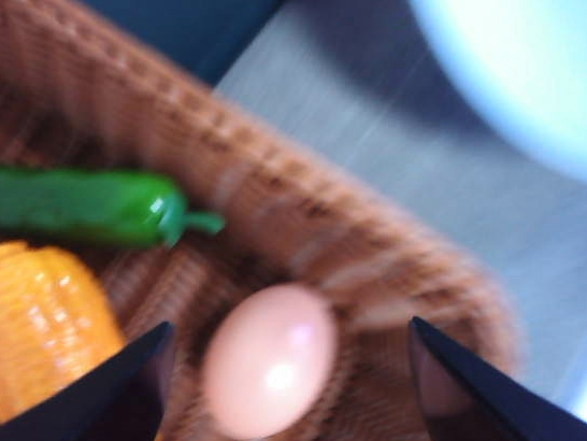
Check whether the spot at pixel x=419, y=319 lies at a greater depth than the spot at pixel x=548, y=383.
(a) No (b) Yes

a

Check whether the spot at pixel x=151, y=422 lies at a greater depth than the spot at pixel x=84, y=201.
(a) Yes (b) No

b

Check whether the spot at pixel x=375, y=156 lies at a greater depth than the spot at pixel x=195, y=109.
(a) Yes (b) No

a

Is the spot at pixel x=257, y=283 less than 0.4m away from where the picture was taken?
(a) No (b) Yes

b

